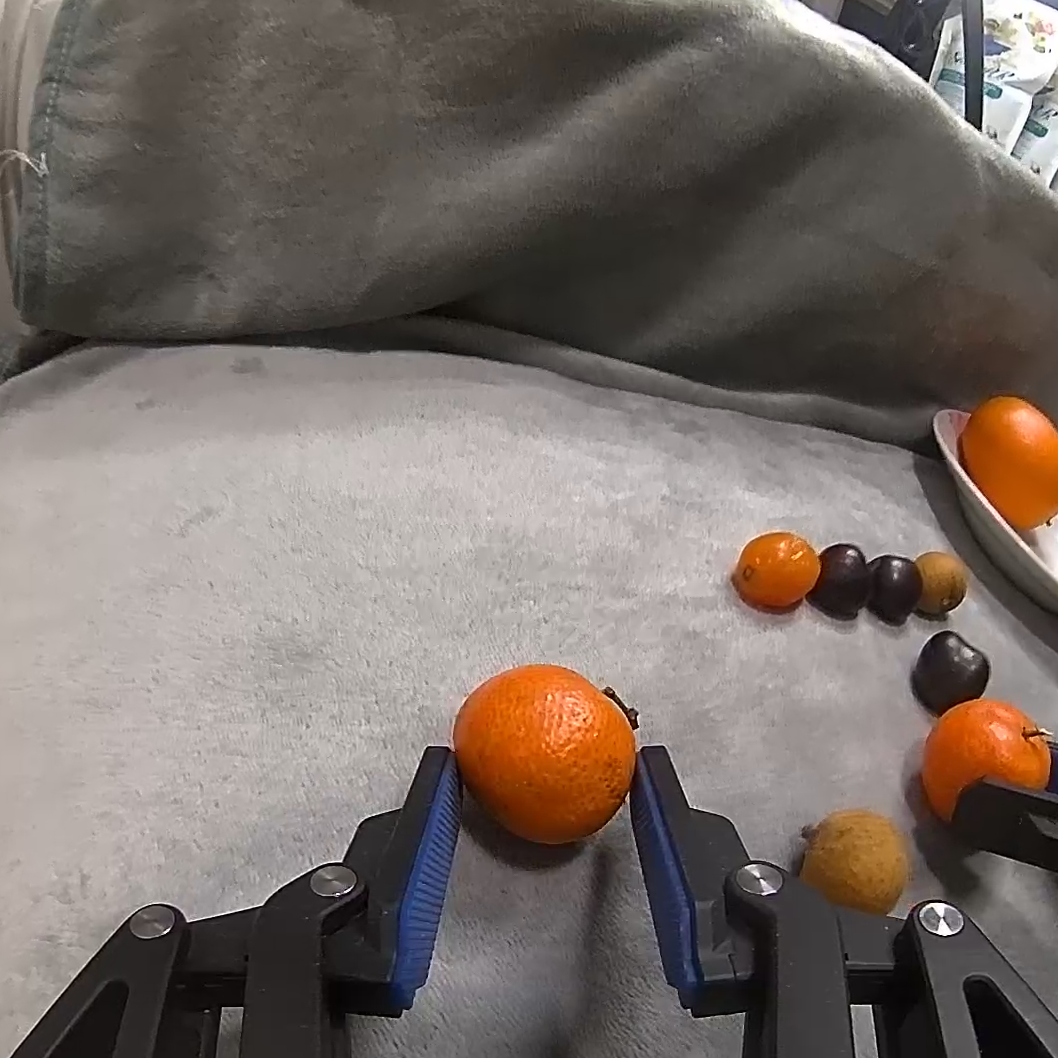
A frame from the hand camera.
Operator: If a scanner moves across this frame right to left, which of the big orange located at (1010, 448) or the large orange located at (544, 746) gets scanned earlier? Return JSON.
Robot: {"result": "the big orange"}
Operator: Stitching this image onto the right end of a panorama, would the big orange located at (1010, 448) sit nearer the stitch line than the far edge? Return JSON.
Robot: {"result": "no"}
